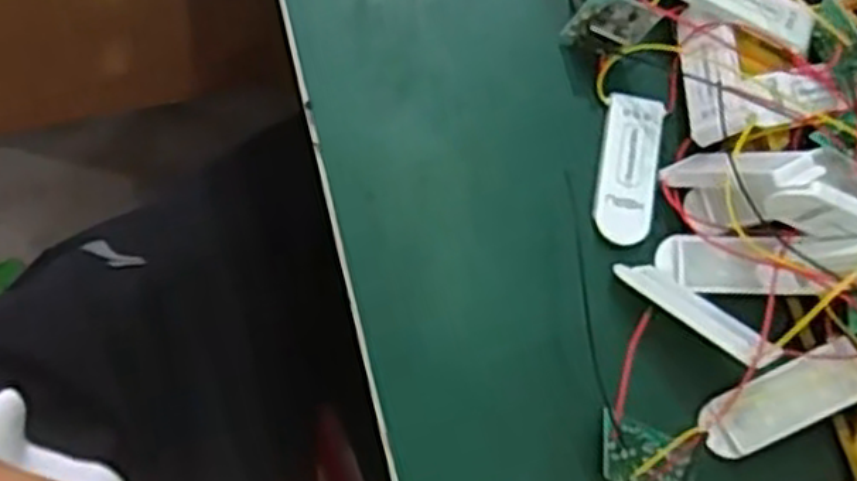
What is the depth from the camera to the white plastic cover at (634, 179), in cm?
36.4
